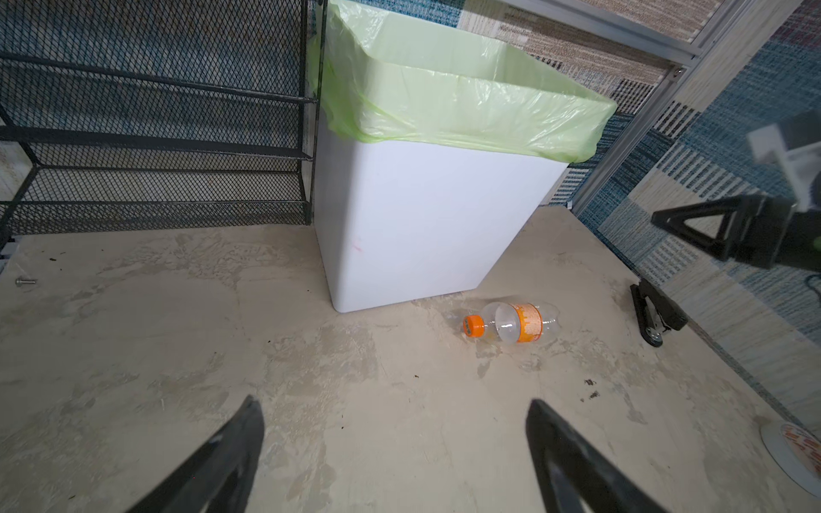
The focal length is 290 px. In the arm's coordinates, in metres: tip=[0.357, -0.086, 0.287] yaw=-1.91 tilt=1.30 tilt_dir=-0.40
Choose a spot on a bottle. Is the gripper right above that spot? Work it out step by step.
Bottle: pixel (511, 323)
Where the gripper would land: below the image
Offset right in the image ≈ 0.235 m
Offset up in the image ≈ 0.209 m
Image right, in the arm's axes = (cos(yaw), sin(yaw)) = (cos(-1.91), sin(-1.91)) = (-0.333, -0.943)
Image up, in the arm's axes = (-sin(yaw), cos(yaw)) = (0.943, -0.333)
Move = offset right × image right + offset up × image up = 0.235 × (-0.333, -0.943) + 0.209 × (0.943, -0.333) = (0.119, -0.291) m
Target = tip + move = (0.357, -0.086) + (0.119, -0.291) = (0.476, -0.377) m
Distance to move = √(0.119² + (-0.291)²) = 0.314 m
Lined up (within 0.02 m)? 0.314 ≥ 0.02, so no
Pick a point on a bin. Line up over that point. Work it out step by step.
Bin: pixel (454, 127)
Where the gripper would land: below the image
Offset right in the image ≈ 0.052 m
Offset up in the image ≈ 0.218 m
Image right, in the arm's axes = (cos(yaw), sin(yaw)) = (cos(-1.91), sin(-1.91)) = (-0.333, -0.943)
Image up, in the arm's axes = (-sin(yaw), cos(yaw)) = (0.943, -0.333)
Move = offset right × image right + offset up × image up = 0.052 × (-0.333, -0.943) + 0.218 × (0.943, -0.333) = (0.188, -0.122) m
Target = tip + move = (0.357, -0.086) + (0.188, -0.122) = (0.545, -0.208) m
Distance to move = √(0.188² + (-0.122)²) = 0.224 m
Lined up to begin with (within 0.02 m)? 0.224 ≥ 0.02, so no
